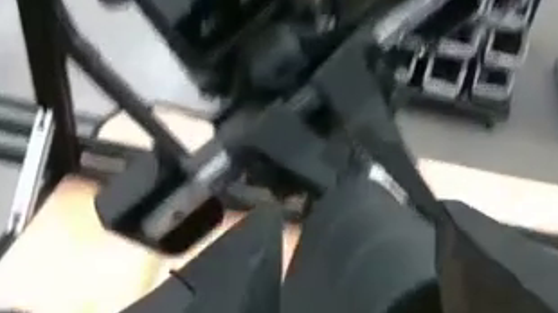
Can you tell how far the surface at (557, 44) is from the camera? Tell me briefly.
I'd estimate 2.91m.

Let me check the distance from the surface at (557, 44) to the surface at (20, 223). Tell me briefly.
Close to 2.88m.

What's the depth of the surface at (458, 54) in this frame? Tell me briefly.
It's roughly 2.24m from the lens.

